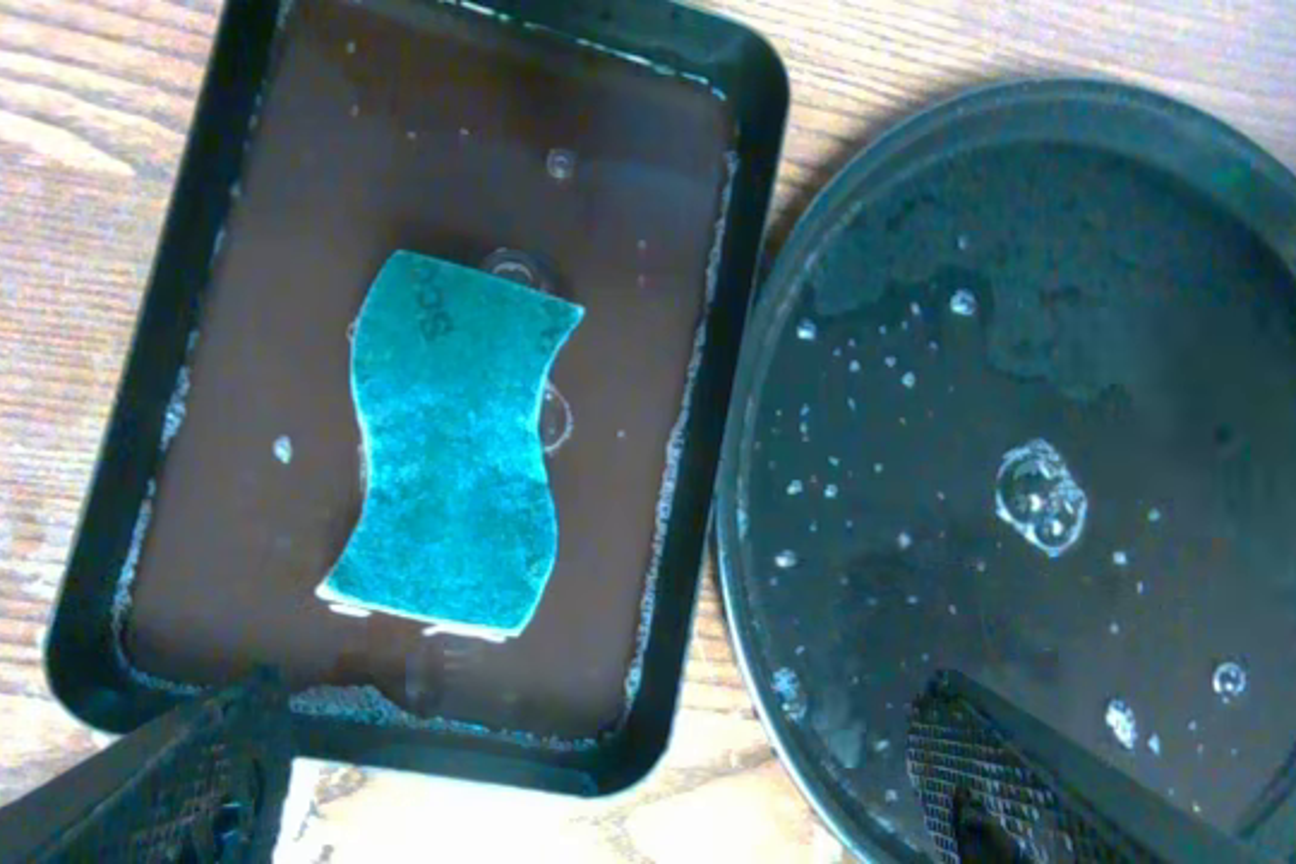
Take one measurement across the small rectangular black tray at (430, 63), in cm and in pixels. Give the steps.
True span ≈ 19.1 cm
Edge pixels: (139, 320), (720, 428)
Span in the image = sqrt((720 - 139)^2 + (428 - 320)^2) = 591 px
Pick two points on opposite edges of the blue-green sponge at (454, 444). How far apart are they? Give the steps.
True span ≈ 11.4 cm
Edge pixels: (429, 621), (479, 272)
Span in the image = sqrt((479 - 429)^2 + (621 - 272)^2) = 353 px
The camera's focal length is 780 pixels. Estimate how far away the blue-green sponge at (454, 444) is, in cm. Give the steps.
Distance from the camera = focal length * true span / span in the image = 780 * 11.4 / 353 = 25.2 cm
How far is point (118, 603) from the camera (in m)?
0.247
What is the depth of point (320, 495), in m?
0.264
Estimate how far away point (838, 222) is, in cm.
30.8
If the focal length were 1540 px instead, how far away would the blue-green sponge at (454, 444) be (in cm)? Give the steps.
Distance from the camera = focal length * true span / span in the image = 1540 * 11.4 / 353 = 49.7 cm
